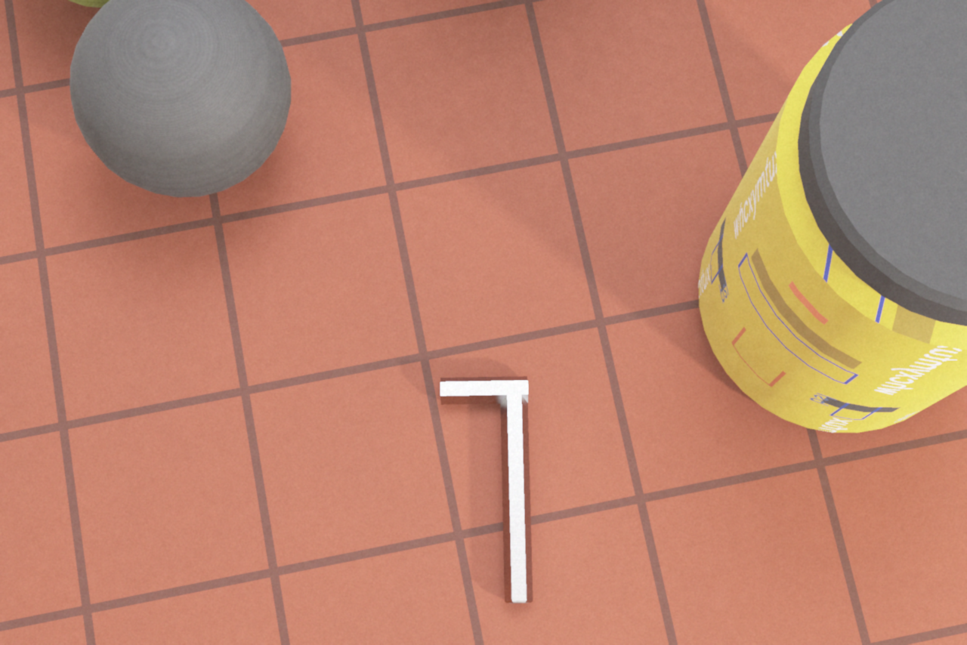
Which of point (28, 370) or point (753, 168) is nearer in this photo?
point (753, 168)

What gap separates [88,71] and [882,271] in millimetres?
234

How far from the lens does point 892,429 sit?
438 millimetres

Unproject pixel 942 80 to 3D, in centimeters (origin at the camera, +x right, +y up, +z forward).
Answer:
(10.3, 5.4, 31.2)

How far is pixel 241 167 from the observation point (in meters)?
0.420

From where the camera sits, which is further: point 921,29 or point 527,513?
point 527,513

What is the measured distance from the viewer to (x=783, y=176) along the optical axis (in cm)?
32.7

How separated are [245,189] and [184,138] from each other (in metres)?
0.056

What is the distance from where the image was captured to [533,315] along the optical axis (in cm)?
44.7

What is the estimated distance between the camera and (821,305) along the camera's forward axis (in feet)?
1.095

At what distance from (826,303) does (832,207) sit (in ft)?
0.105

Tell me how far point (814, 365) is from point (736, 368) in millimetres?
54

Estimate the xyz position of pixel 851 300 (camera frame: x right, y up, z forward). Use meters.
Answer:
(0.085, 0.005, 0.320)

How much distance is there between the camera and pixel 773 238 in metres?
0.341

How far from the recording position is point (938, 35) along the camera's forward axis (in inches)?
12.41

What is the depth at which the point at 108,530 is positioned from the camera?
16.90 inches

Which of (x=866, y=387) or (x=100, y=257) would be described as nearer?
(x=866, y=387)
